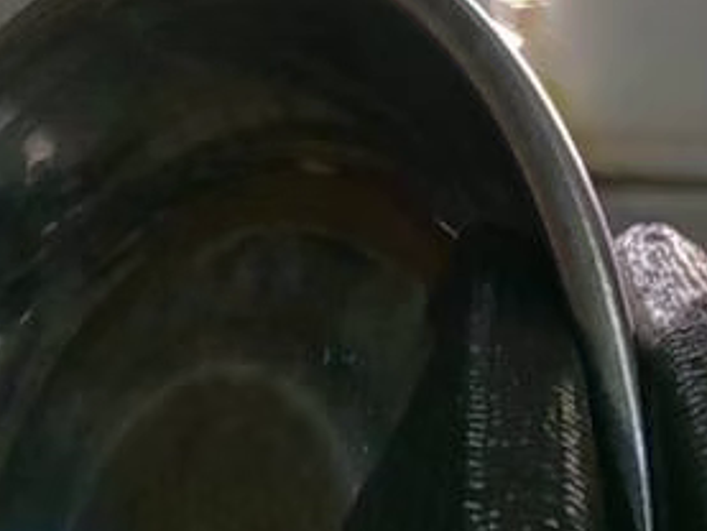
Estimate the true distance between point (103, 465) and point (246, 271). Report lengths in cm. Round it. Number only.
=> 4
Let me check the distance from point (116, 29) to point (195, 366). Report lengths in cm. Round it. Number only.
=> 5
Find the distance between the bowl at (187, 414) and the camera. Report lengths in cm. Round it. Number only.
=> 17
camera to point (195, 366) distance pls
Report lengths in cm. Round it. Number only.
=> 17
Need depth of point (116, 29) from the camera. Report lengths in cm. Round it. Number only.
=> 15
